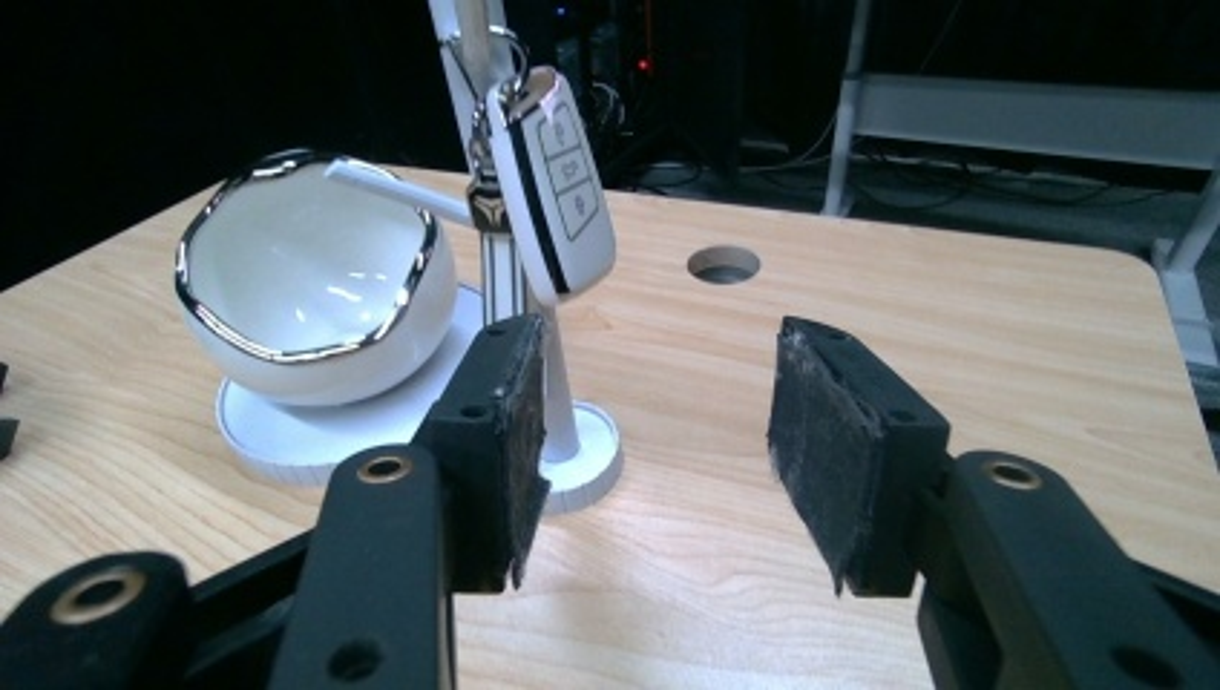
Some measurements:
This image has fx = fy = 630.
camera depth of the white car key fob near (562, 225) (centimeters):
18.5
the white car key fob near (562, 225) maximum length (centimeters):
6.3
